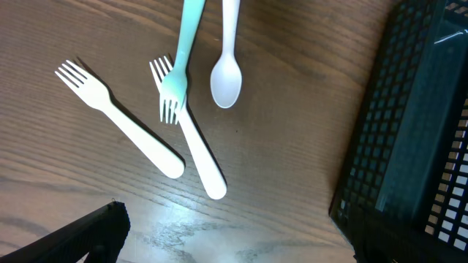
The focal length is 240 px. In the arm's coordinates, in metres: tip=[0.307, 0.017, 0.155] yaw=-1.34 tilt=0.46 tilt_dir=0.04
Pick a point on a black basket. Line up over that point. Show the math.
Black basket: at (402, 190)
Going straight down, the gripper lands at: (220, 162)
Gap right in the image: about 0.213 m
Gap up in the image: about -0.034 m
Image right, in the arm's axes = (cos(yaw), sin(yaw)) = (cos(-1.34), sin(-1.34)) = (0.229, -0.973)
Image up, in the arm's axes = (-sin(yaw), cos(yaw)) = (0.973, 0.229)
Move = gap right * image right + gap up * image up = 0.213 * (0.229, -0.973) + (-0.034) * (0.973, 0.229) = (0.016, -0.215) m
Goal = tip + move = (0.307, 0.017) + (0.016, -0.215) = (0.323, -0.198) m
Length of the move = sqrt(0.016^2 + (-0.215)^2) = 0.216 m
Lined up already (within 0.02 m)? 0.216 >= 0.02, so no
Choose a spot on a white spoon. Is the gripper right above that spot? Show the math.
White spoon: at (227, 75)
Going straight down, the gripper lands at: (220, 162)
Gap right in the image: about 0.005 m
Gap up in the image: about 0.093 m
Image right, in the arm's axes = (cos(yaw), sin(yaw)) = (cos(-1.34), sin(-1.34)) = (0.229, -0.973)
Image up, in the arm's axes = (-sin(yaw), cos(yaw)) = (0.973, 0.229)
Move = gap right * image right + gap up * image up = 0.005 * (0.229, -0.973) + 0.093 * (0.973, 0.229) = (0.092, 0.016) m
Goal = tip + move = (0.307, 0.017) + (0.092, 0.016) = (0.399, 0.033) m
Length of the move = sqrt(0.092^2 + 0.016^2) = 0.093 m
Lined up (within 0.02 m)? 0.093 >= 0.02, so no
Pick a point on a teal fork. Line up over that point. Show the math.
Teal fork: at (171, 97)
Going straight down, the gripper lands at: (220, 162)
Gap right in the image: about -0.051 m
Gap up in the image: about 0.068 m
Image right, in the arm's axes = (cos(yaw), sin(yaw)) = (cos(-1.34), sin(-1.34)) = (0.229, -0.973)
Image up, in the arm's axes = (-sin(yaw), cos(yaw)) = (0.973, 0.229)
Move = gap right * image right + gap up * image up = -0.051 * (0.229, -0.973) + 0.068 * (0.973, 0.229) = (0.054, 0.065) m
Goal = tip + move = (0.307, 0.017) + (0.054, 0.065) = (0.361, 0.082) m
Length of the move = sqrt(0.054^2 + 0.065^2) = 0.085 m
Lined up already (within 0.02 m)? 0.085 >= 0.02, so no
